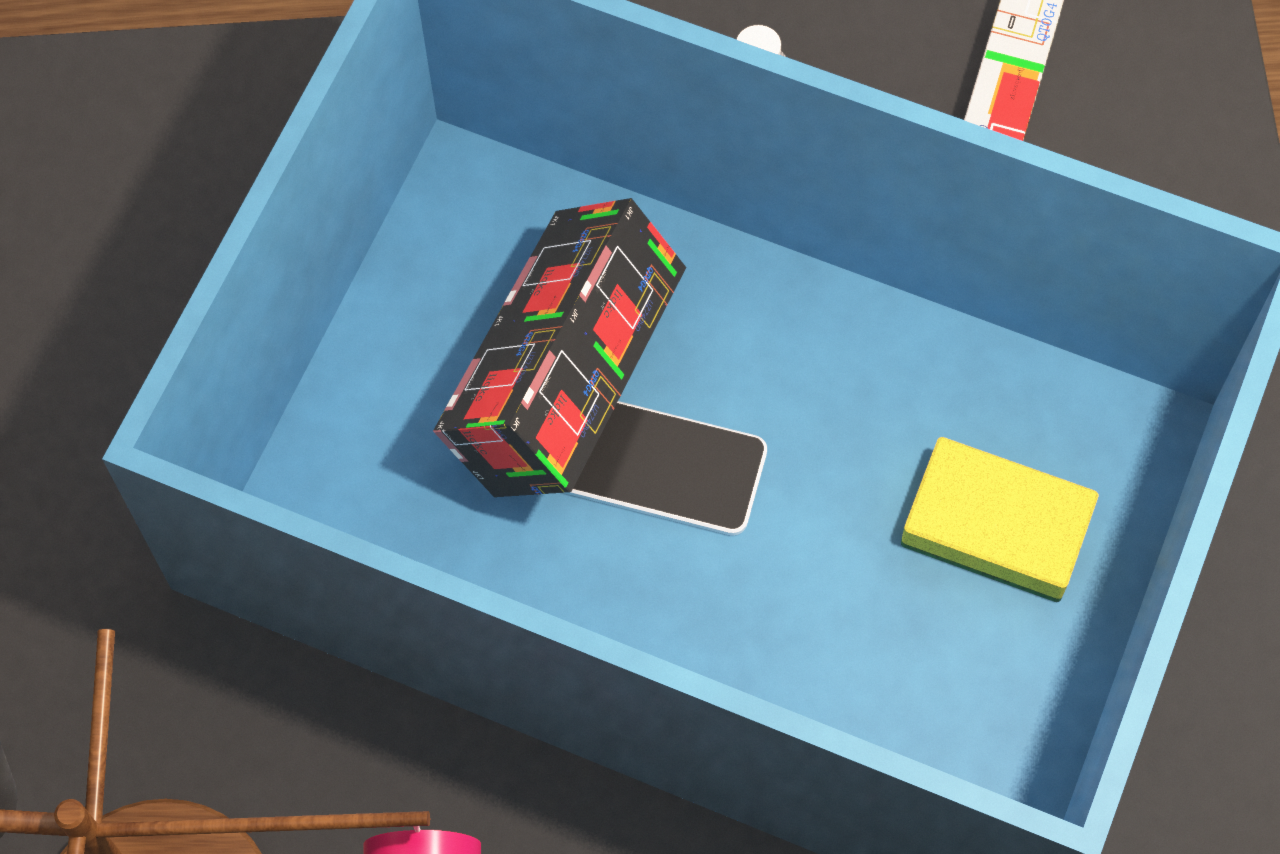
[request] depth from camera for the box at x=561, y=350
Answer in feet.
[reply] 5.2 ft.
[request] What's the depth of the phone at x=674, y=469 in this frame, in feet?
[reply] 5.4 ft.
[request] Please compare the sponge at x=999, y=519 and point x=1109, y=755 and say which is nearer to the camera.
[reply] Point x=1109, y=755.
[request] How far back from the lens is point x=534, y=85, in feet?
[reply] 5.5 ft.
